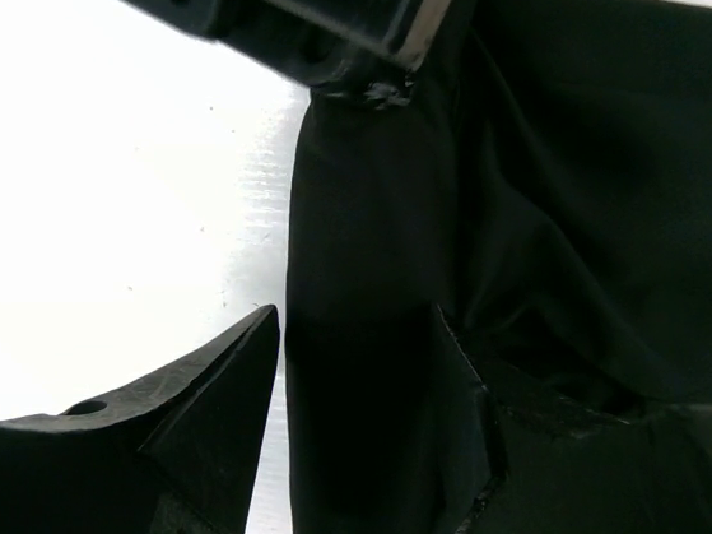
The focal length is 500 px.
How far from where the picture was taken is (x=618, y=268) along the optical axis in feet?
0.497

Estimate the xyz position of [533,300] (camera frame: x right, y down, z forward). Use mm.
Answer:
(55, 10, 154)

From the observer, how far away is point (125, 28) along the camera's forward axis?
155 millimetres

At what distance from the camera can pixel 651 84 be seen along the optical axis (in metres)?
0.145

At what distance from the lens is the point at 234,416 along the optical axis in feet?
0.345

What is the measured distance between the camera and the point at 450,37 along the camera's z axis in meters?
0.131

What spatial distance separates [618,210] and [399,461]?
100mm

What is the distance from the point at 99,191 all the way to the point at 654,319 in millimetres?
185

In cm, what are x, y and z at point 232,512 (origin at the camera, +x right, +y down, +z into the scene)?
(-2.6, 5.1, 10.4)

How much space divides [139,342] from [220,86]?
0.308 feet

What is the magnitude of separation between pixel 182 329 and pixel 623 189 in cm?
15.2

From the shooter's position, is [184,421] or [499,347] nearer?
[184,421]

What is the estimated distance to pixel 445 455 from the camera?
0.364 feet

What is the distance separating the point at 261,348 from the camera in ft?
0.423

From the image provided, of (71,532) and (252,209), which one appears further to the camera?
(252,209)

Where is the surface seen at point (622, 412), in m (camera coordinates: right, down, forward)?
(0.084, 0.046, 0.155)

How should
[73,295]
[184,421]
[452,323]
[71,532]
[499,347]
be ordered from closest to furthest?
1. [71,532]
2. [184,421]
3. [452,323]
4. [499,347]
5. [73,295]

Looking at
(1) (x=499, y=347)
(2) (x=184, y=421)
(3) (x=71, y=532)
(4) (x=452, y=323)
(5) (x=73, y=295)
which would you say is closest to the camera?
(3) (x=71, y=532)

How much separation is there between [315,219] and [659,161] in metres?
0.104

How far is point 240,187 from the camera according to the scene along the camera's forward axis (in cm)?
16.5

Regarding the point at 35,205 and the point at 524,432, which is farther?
the point at 35,205

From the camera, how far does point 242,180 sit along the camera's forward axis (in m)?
0.164

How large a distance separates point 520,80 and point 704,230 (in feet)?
0.236
